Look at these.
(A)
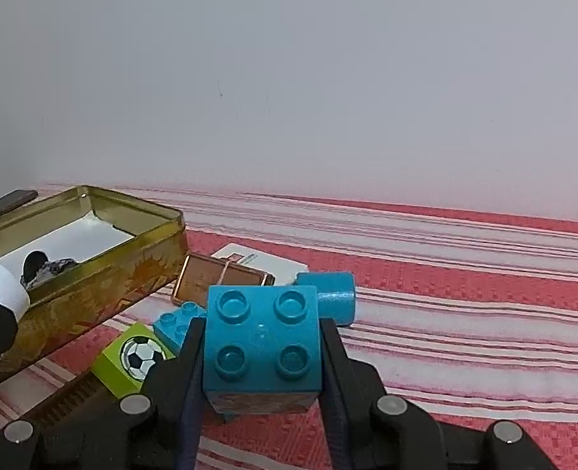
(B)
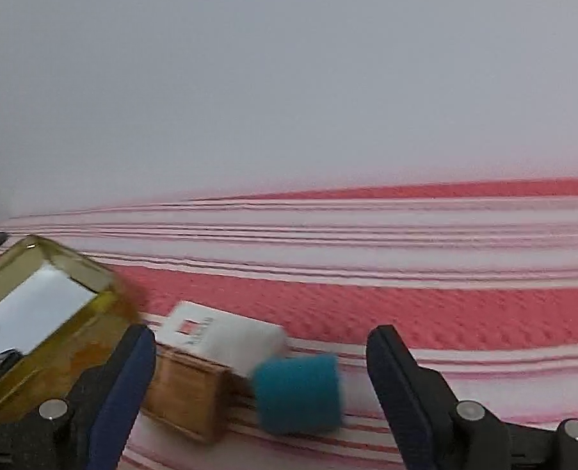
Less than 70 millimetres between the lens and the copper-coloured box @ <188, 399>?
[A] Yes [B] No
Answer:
[B] No
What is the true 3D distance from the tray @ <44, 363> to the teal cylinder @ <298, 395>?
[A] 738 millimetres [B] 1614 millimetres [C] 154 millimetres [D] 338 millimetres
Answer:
[C] 154 millimetres
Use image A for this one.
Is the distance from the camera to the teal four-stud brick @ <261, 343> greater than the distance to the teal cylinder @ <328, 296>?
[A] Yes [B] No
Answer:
[B] No
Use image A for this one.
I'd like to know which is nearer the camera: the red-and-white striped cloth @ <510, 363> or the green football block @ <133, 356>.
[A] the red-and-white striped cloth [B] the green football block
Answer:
[B] the green football block
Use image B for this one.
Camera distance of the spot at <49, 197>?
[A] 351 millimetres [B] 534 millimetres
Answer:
[B] 534 millimetres
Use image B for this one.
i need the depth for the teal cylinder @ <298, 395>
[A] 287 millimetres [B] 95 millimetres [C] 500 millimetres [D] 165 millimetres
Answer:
[D] 165 millimetres
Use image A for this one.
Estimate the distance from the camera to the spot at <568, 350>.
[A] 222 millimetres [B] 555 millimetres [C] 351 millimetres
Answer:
[A] 222 millimetres
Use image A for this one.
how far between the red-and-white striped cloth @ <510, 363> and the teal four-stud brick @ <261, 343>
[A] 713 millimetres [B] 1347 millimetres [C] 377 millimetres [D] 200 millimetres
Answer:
[D] 200 millimetres
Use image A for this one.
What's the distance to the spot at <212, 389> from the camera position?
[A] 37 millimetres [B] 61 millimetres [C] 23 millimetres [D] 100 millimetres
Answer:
[D] 100 millimetres
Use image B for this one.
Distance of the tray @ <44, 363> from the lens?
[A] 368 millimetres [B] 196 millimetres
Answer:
[B] 196 millimetres
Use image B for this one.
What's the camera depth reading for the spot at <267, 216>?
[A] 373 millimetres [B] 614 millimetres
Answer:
[A] 373 millimetres
